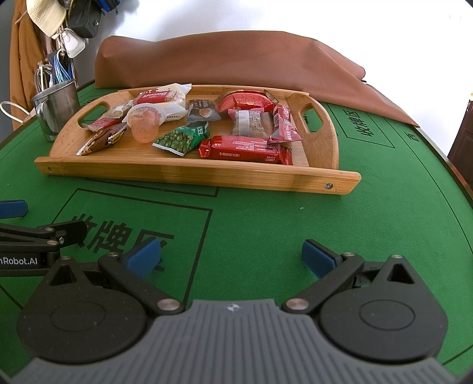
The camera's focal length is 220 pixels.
Input: Suppose the picture is reflected across a vertical line. Would the long red bar @ (245,150) then sit to the left or right of the pink jelly cup @ (145,123)?
Output: left
Input: Suppose the steel mug @ (55,107) gets bumped rightward in the photo. Does that move it toward the centre?
Output: yes
Input: Trading the positions of the long red bar @ (245,150) and the steel mug @ (55,107), which of them, the long red bar @ (245,150) or the steel mug @ (55,107), moves to the left?
Output: the long red bar
